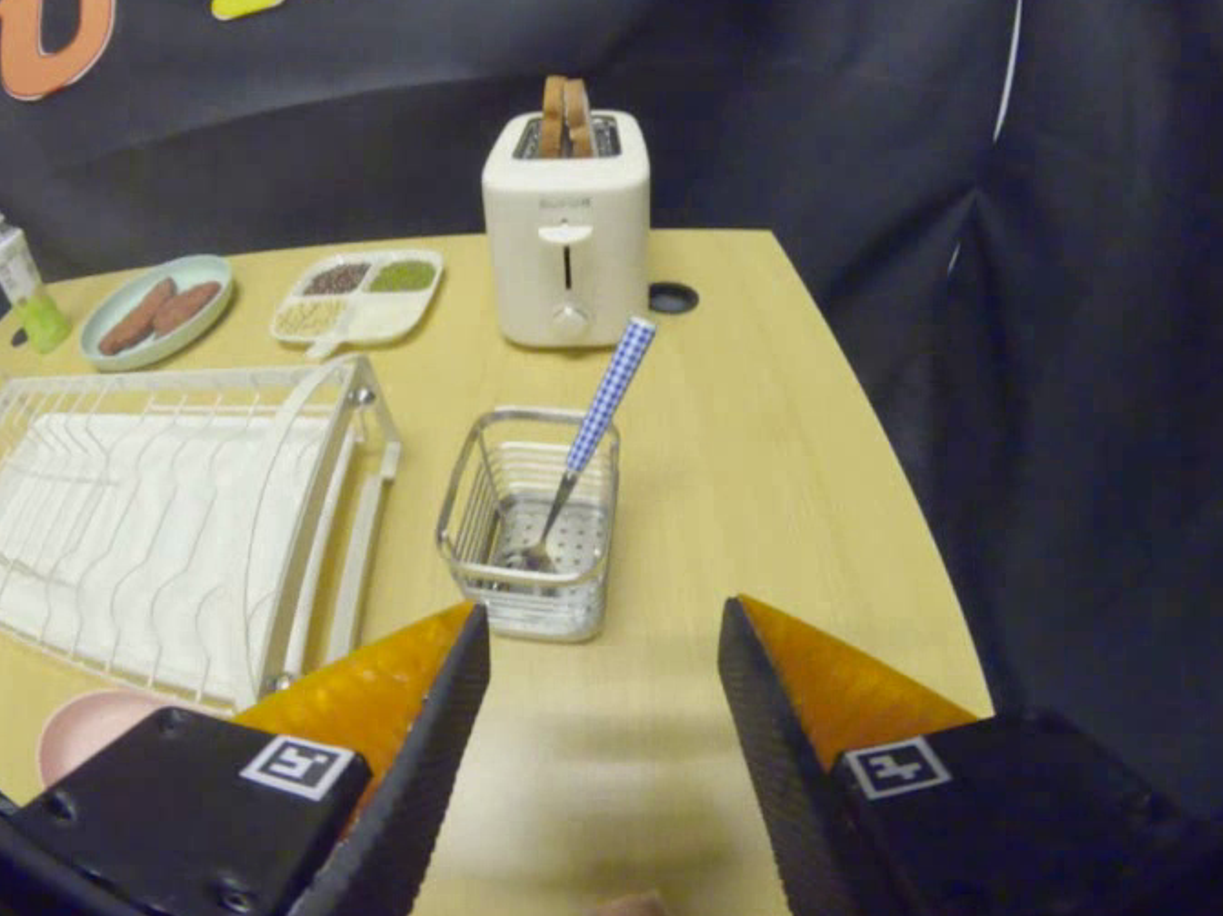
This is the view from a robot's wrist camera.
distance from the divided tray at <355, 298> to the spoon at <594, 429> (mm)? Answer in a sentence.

The direct distance between the divided tray at <355, 298> and the spoon at <594, 429> works out to 370 mm.

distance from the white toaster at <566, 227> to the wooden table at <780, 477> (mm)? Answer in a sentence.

The direct distance between the white toaster at <566, 227> and the wooden table at <780, 477> works out to 242 mm.

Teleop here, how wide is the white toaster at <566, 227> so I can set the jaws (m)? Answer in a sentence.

To grasp the white toaster at <566, 227>, the gripper must open about 0.118 m.

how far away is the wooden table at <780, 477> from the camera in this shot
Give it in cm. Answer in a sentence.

The wooden table at <780, 477> is at a depth of 37.1 cm.

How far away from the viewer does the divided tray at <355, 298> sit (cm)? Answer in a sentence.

From where the picture was taken, the divided tray at <355, 298> is about 53.6 cm away.

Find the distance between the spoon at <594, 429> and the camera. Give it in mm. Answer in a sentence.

The depth of the spoon at <594, 429> is 287 mm.

